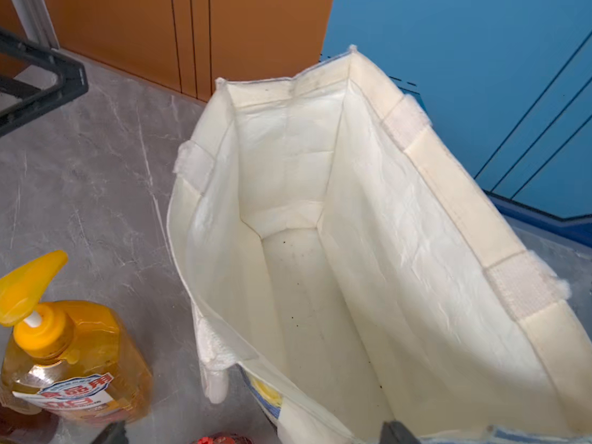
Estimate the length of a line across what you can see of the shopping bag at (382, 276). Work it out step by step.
True size ≈ 23.2 cm
Opposite edges: (193, 323), (521, 243)
Size in the image = √((521 - 193)² + (323 - 243)²) = 338 px
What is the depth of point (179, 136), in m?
0.695
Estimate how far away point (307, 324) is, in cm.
50.8
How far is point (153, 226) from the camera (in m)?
0.583
